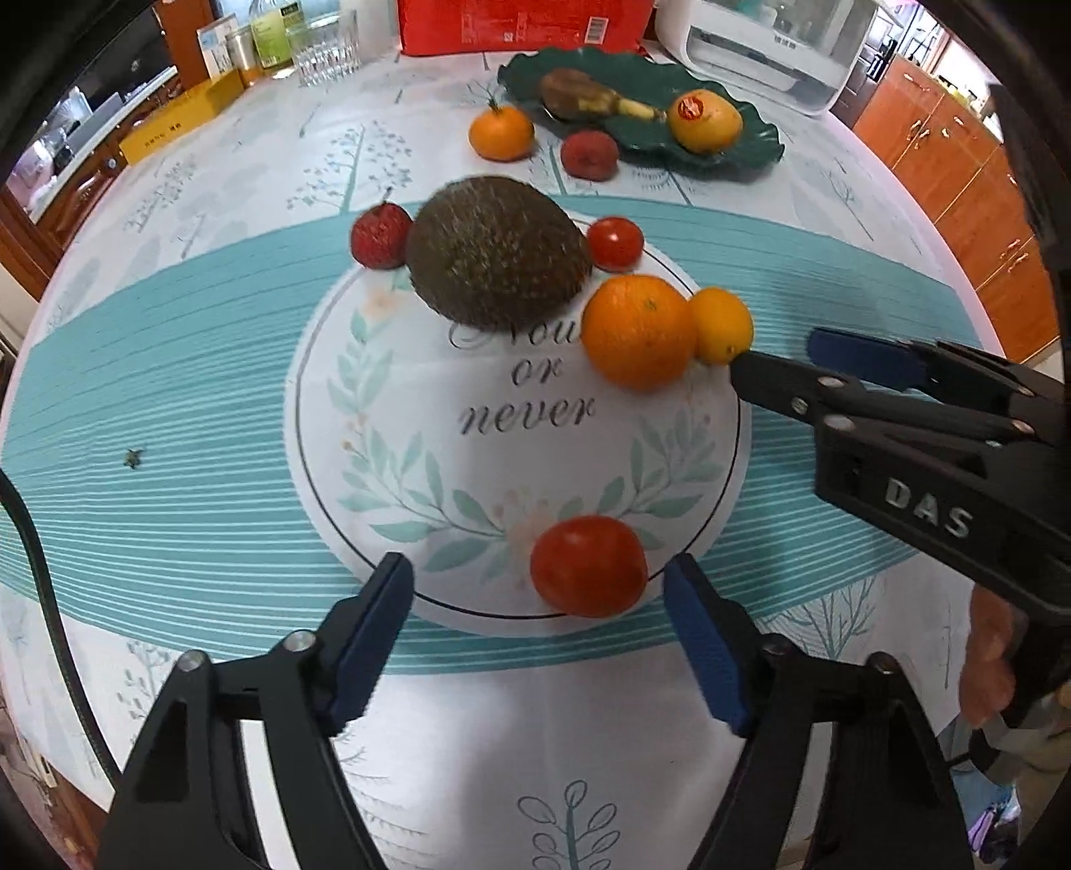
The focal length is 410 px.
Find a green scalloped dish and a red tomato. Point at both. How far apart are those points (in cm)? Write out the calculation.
Green scalloped dish: pixel (757, 144), depth ≈ 22.8 cm
Red tomato: pixel (589, 565), depth ≈ 12.0 cm
Offset in the image plane ≈ 33.1 cm
Depth offset = 22.8 − 12.0 = 10.8 cm
Straight-line distance = √(offset in the image plane² + depth offset²) = √(33.1² + 10.8²) = 34.8 cm
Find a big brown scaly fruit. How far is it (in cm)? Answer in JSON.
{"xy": [495, 249], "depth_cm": 12.4}
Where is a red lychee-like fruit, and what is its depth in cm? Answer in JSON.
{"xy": [379, 235], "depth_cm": 15.7}
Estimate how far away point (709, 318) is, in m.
0.149
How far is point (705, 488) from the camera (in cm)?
15.5
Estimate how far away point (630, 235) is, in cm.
16.7
